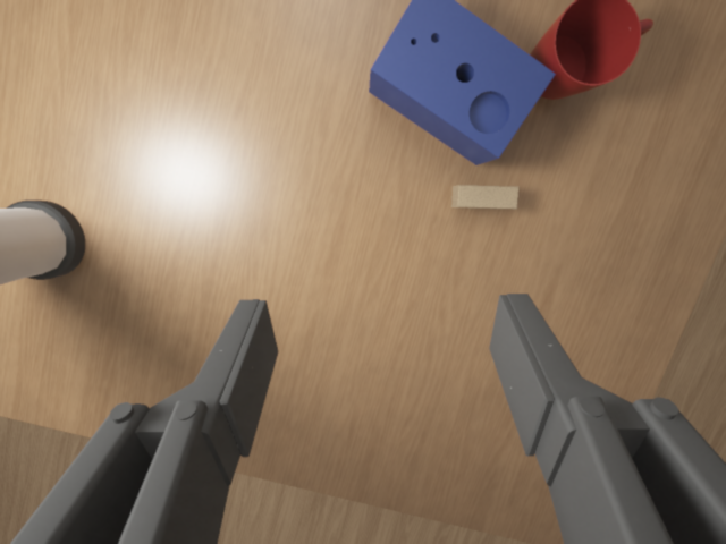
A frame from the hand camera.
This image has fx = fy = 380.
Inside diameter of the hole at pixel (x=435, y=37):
0.8cm
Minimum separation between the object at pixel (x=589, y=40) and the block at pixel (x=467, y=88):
0.5cm
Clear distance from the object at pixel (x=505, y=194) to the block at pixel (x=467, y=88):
2.4cm
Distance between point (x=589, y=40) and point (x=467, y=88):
16.3cm
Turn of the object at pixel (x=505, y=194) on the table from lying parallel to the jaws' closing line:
3°
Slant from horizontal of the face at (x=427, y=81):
0°
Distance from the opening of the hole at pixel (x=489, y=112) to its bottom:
0.9cm
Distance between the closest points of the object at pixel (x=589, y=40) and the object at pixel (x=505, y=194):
9.8cm
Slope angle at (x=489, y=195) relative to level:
0°
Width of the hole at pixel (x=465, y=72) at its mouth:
1.7cm
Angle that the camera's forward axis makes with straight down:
10°
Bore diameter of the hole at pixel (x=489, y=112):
3.8cm
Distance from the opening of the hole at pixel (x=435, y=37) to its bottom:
0.7cm
